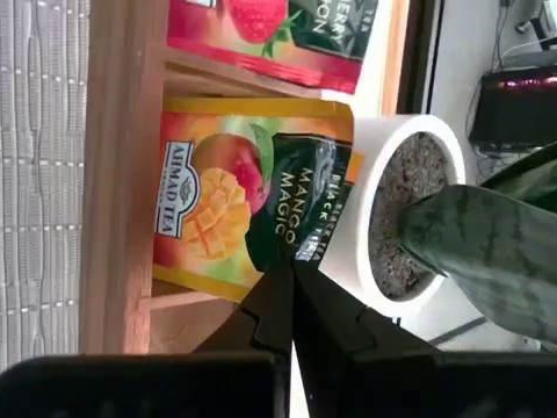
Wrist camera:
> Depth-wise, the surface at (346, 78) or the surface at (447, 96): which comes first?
The surface at (346, 78)
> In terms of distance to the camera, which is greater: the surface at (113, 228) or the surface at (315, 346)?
The surface at (113, 228)
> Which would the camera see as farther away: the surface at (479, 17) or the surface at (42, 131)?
The surface at (479, 17)
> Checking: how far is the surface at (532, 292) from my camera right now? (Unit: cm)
11.5 cm
